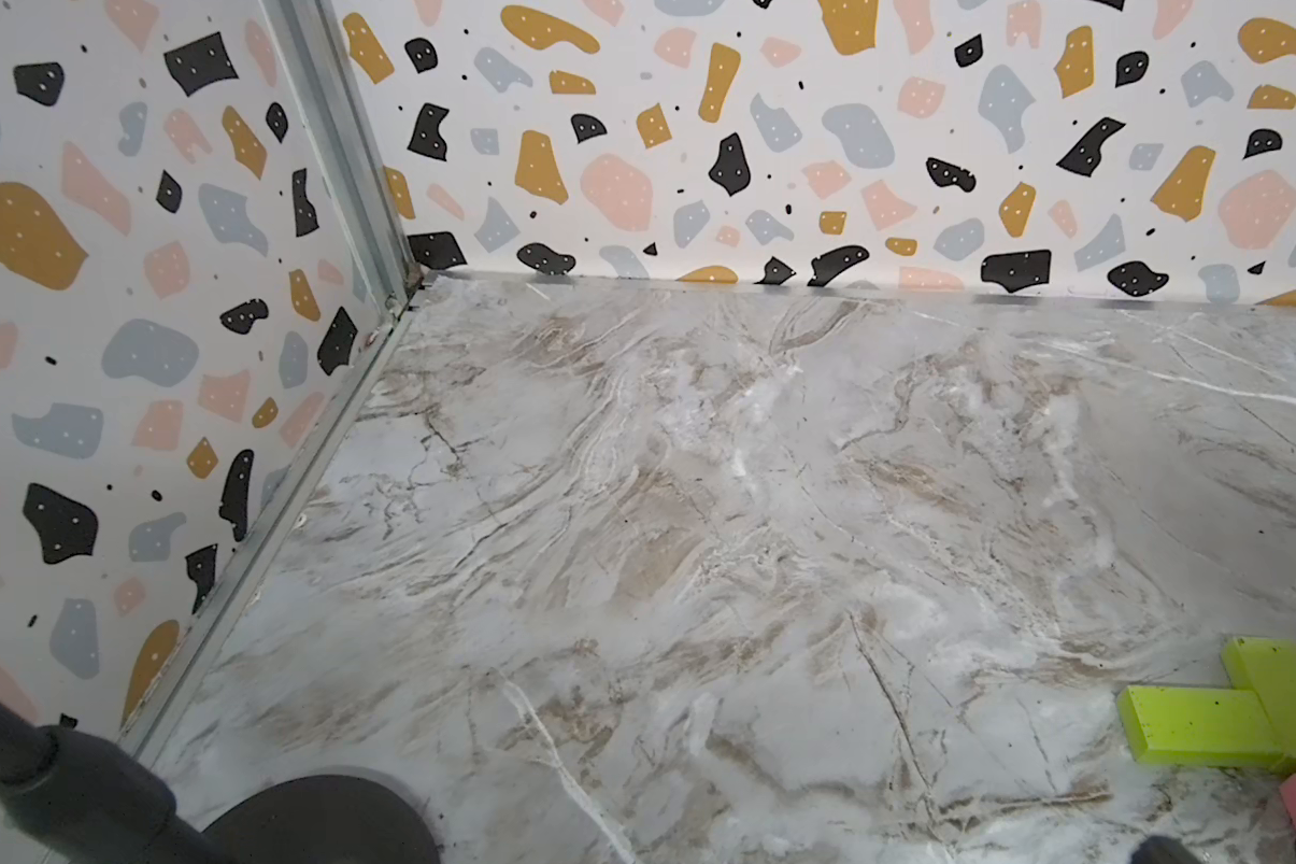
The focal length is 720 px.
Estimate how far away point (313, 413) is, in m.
0.517
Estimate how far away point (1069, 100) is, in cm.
48.7
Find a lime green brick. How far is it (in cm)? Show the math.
Location: (1186, 727)
Edges: (1124, 724), (1272, 729)
Apparent span = sqrt((1272 - 1124)^2 + (729 - 724)^2) = 148 px
Real span: about 6.4 cm
Distance from the camera = focal length * real span / apparent span = 720 * 6.4 / 148 = 31.1 cm
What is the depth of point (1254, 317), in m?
0.543
